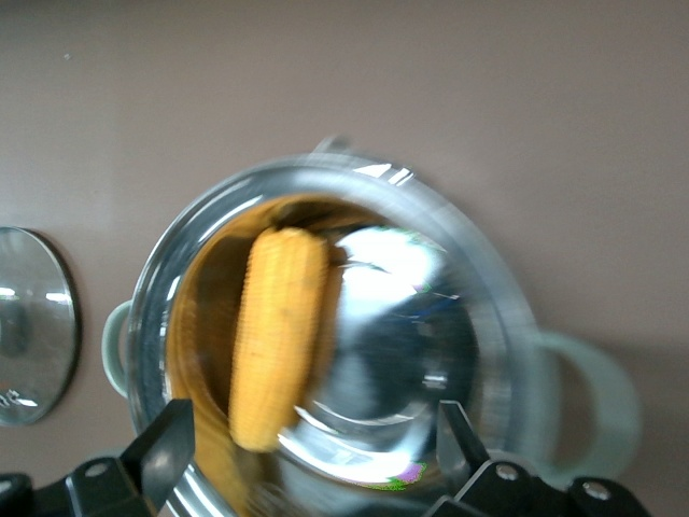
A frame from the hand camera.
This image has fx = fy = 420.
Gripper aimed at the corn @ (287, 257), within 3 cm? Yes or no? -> no
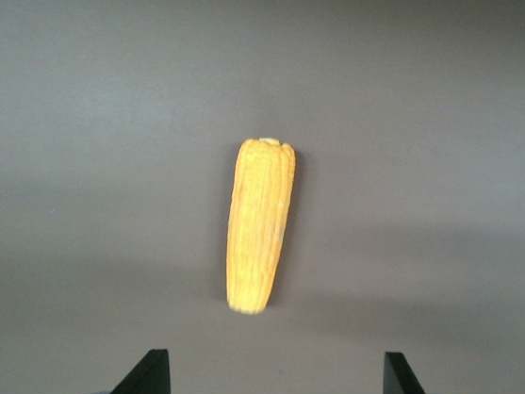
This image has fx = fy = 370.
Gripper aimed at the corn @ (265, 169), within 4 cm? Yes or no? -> no
